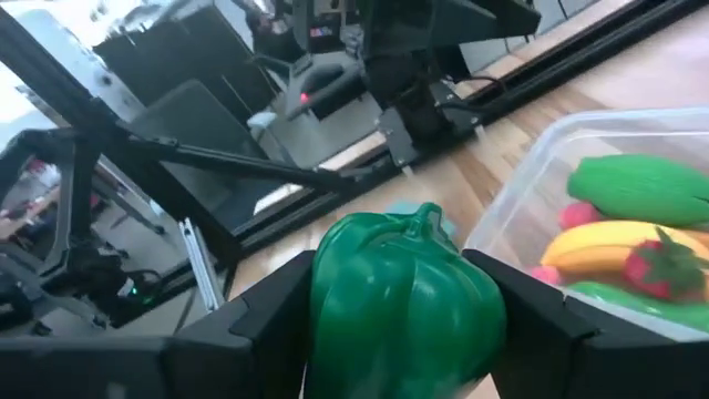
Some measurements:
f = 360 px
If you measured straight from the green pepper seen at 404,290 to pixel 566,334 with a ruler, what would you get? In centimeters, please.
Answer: 3 cm
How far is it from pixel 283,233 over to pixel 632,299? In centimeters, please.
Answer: 44 cm
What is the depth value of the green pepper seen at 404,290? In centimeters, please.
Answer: 7 cm
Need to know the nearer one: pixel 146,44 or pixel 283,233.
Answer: pixel 283,233
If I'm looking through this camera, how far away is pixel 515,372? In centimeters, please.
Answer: 8 cm
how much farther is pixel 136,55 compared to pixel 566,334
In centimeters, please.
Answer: 352 cm
